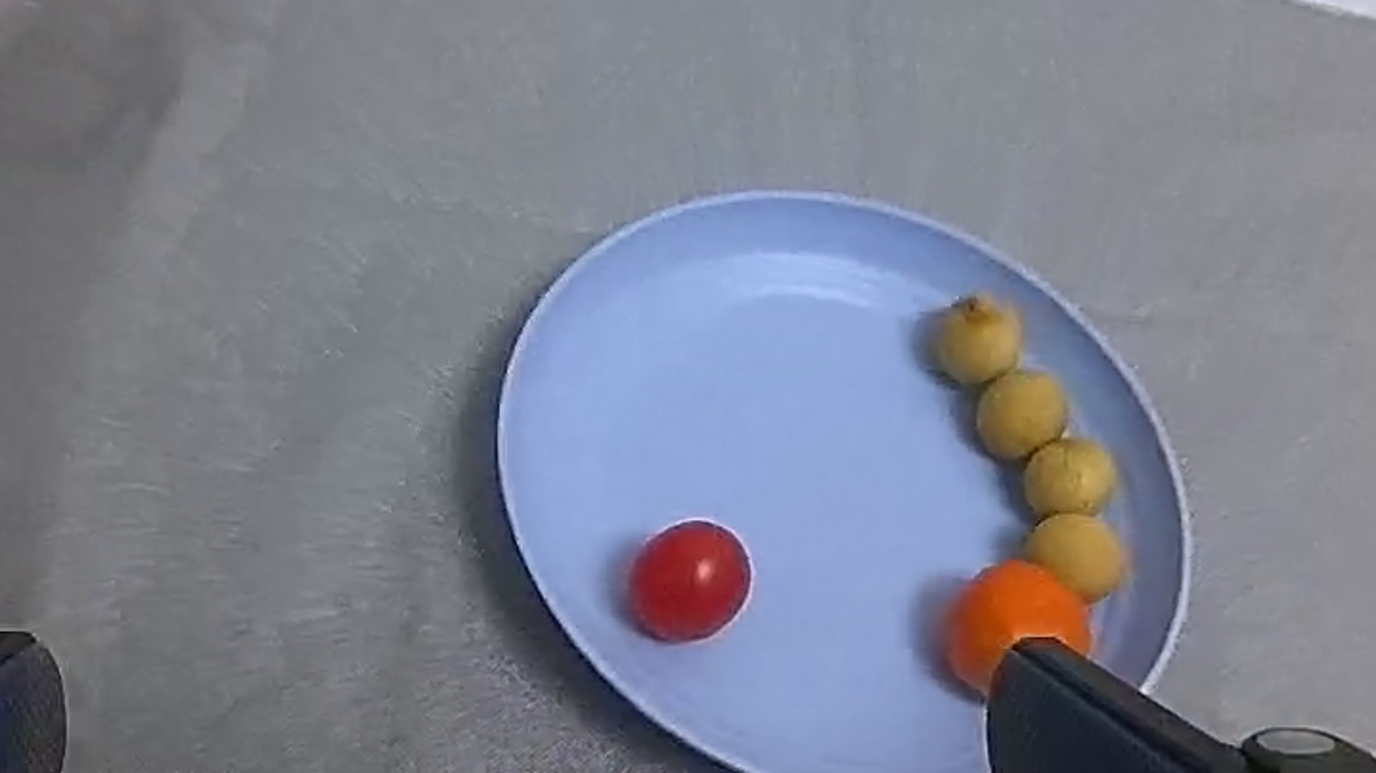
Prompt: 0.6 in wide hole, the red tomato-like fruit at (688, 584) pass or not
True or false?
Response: False.

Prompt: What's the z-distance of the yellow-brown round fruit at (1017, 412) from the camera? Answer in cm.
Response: 38.8 cm.

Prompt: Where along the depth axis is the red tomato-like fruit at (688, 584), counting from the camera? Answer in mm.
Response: 337 mm.

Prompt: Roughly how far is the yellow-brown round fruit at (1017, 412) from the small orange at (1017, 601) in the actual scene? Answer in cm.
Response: 6.8 cm.

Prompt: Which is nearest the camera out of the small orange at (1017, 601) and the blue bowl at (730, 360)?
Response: The small orange.

